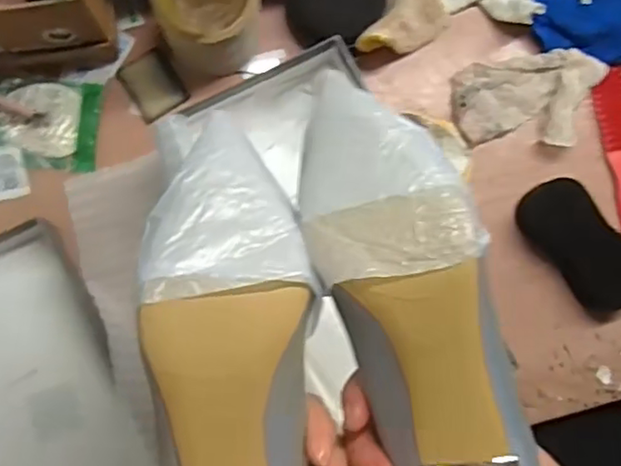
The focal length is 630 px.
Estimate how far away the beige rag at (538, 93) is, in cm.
58.6
